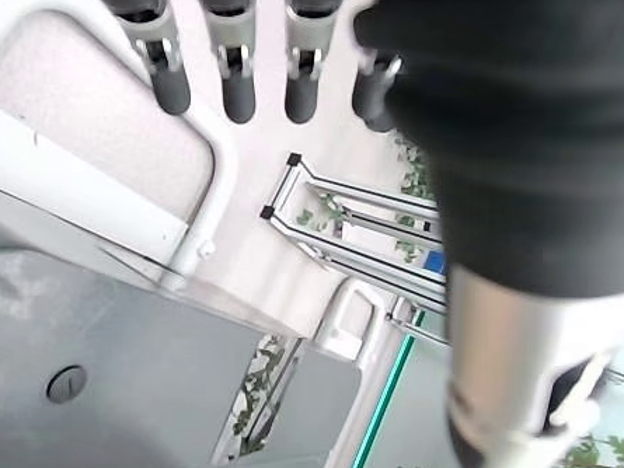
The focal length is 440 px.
the spot at (129, 289) depth from viewpoint:
10.8 inches.
3D distance between the spot at (131, 310) and the spot at (161, 304):
1.0 inches.
the spot at (131, 310) distance from viewpoint:
11.0 inches.
measured depth of the spot at (355, 28):
2.8 inches.
depth to the spot at (161, 304):
11.9 inches.
the spot at (355, 283) range from camera:
62.7 inches.
less depth (the spot at (30, 257) vs the spot at (342, 335)):
The spot at (30, 257).
